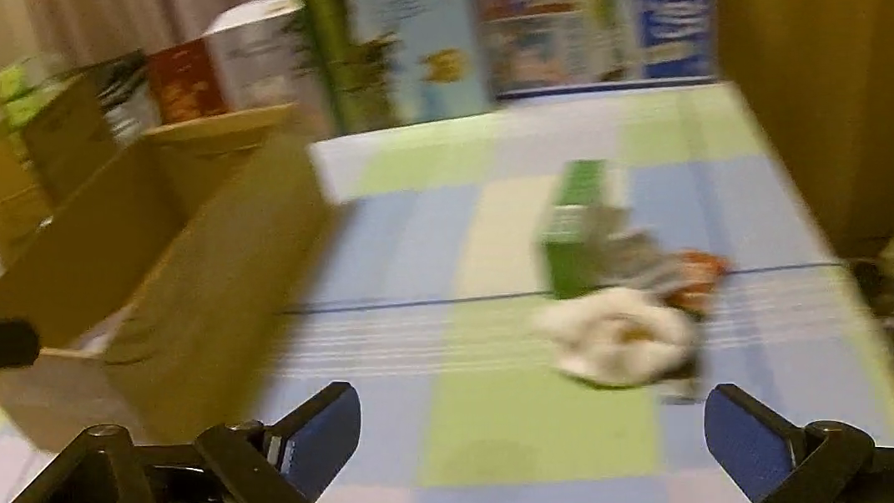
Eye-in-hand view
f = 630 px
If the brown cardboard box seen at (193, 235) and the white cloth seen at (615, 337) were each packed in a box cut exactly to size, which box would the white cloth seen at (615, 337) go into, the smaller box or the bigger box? the smaller box
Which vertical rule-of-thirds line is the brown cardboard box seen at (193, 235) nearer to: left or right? left
